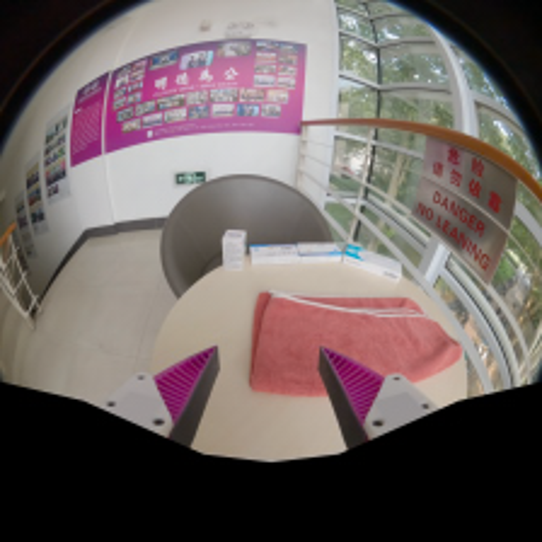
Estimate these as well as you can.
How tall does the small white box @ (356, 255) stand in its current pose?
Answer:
Approx. 0.9 in.
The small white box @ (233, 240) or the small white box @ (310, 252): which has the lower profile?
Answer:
The small white box @ (310, 252).
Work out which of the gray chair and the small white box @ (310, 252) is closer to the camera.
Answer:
The small white box.
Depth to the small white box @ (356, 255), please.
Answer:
Approx. 19.3 in.
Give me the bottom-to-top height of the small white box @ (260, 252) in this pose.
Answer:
Approx. 0.7 in.
